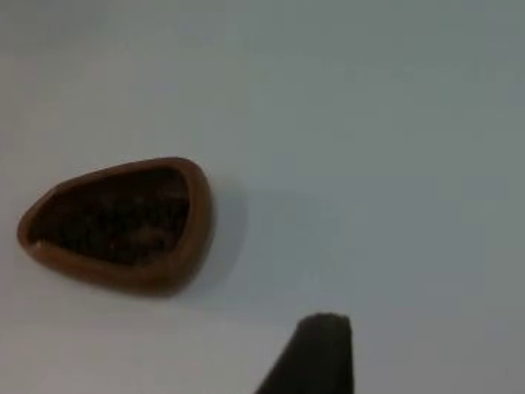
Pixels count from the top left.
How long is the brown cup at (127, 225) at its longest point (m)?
Approximately 0.096 metres.
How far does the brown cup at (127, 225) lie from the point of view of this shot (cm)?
Approximately 46.8 centimetres.
